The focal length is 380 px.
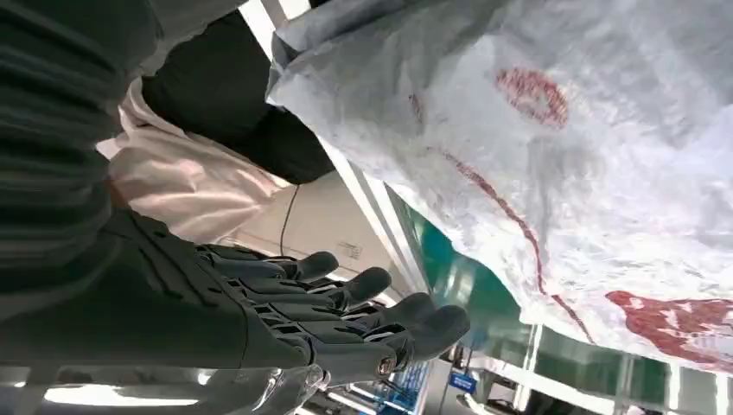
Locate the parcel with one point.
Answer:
(563, 155)

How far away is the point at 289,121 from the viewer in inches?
36.03

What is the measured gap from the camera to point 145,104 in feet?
2.26

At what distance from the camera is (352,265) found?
970mm

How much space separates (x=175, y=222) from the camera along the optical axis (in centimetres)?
74.6
